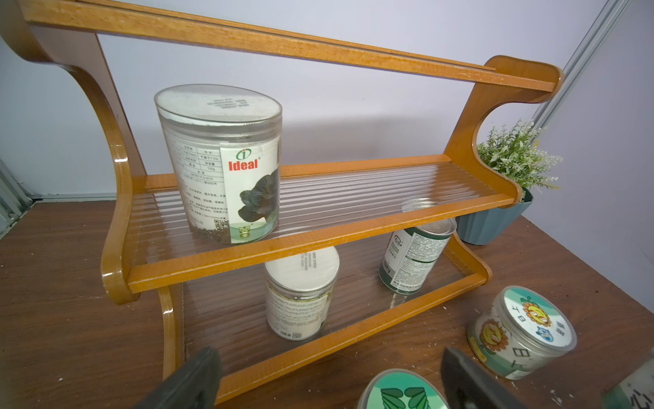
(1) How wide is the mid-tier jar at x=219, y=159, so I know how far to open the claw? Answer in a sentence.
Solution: The span of the mid-tier jar at x=219, y=159 from edge to edge is 0.076 meters.
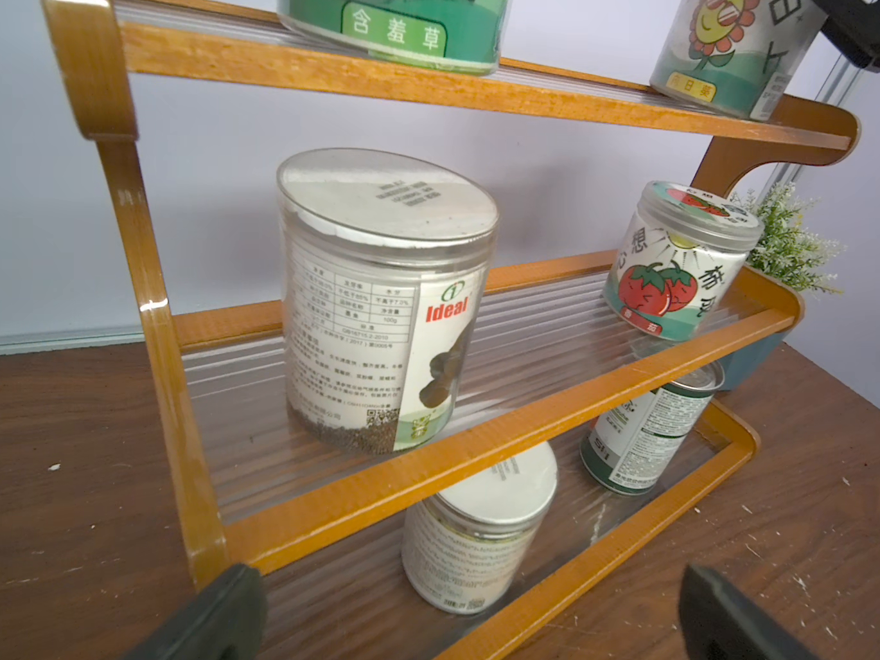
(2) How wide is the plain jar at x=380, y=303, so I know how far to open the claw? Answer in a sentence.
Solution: The span of the plain jar at x=380, y=303 from edge to edge is 0.074 meters.
